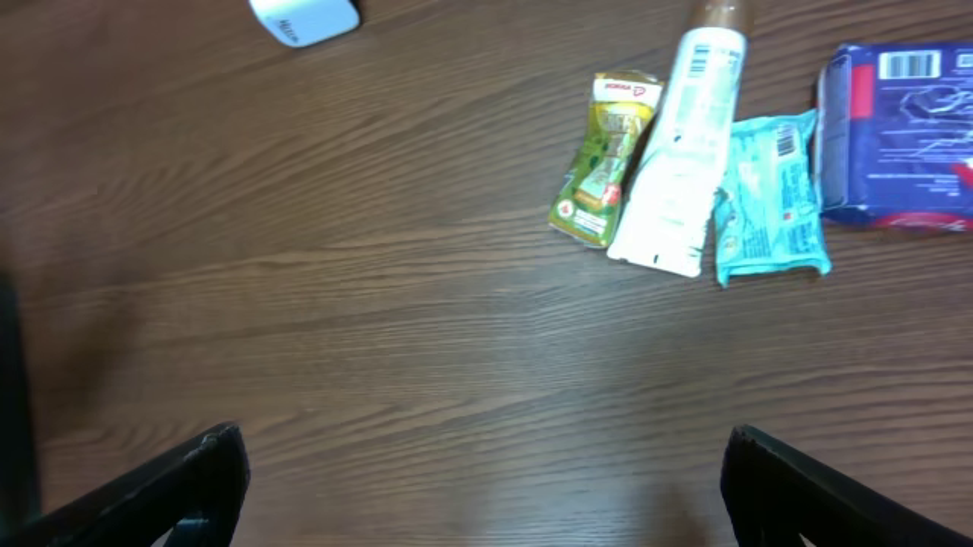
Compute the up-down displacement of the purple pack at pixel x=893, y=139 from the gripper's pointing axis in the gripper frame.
Shift 0.6 inches up to line up.
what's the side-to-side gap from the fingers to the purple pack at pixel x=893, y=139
Approximately 10.7 inches right.
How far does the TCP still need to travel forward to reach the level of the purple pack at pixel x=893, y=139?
It's 10.3 inches.
